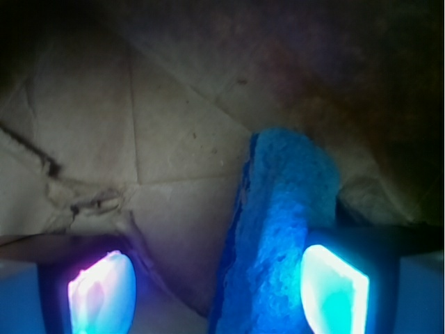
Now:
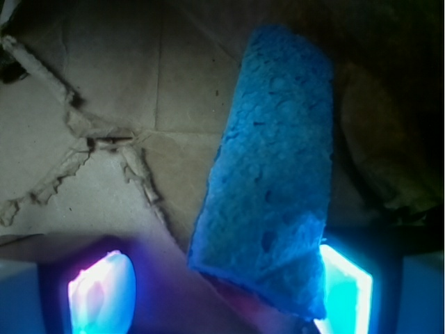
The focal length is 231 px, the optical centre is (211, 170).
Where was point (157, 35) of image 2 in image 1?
[126, 83]
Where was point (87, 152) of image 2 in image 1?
[72, 216]
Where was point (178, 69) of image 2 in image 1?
[153, 116]
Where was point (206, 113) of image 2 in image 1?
[187, 159]
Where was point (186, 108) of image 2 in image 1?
[167, 156]
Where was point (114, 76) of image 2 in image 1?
[88, 133]
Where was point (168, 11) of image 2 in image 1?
[134, 55]
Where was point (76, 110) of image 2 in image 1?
[55, 179]
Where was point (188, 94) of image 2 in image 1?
[166, 141]
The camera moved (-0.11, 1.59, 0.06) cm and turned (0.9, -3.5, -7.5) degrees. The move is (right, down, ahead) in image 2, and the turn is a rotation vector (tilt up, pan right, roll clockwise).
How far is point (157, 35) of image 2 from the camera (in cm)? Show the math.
Same point in image 1: (126, 83)
Lens distortion: small
Without the rotation = (126, 83) rotated by (-0.9, 3.5, 7.5) degrees = (154, 80)
Parallax in y = 80 - 35 = 45 px
Pixels from centre = 80 - 170 = -90 px
Depth = (focal length × move down - pixels from centre × move ahead) / parallax = (231 × 1.59 - (-90) × 0.06) / 45 = (367.29 - (-5.4)) / 45 = 372.69 / 45 = 8.3 cm
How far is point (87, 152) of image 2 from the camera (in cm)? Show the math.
Same point in image 1: (72, 216)
Lens distortion: small
Without the rotation = (72, 216) rotated by (-0.9, 3.5, 7.5) degrees = (85, 201)
Parallax in y = 201 - 152 = 49 px
Pixels from centre = 201 - 170 = 31 px
Depth = (focal length × move down - pixels from centre × move ahead) / parallax = (231 × 1.59 - 31 × 0.06) / 49 = (367.29 - 1.86) / 49 = 365.43 / 49 = 7.5 cm
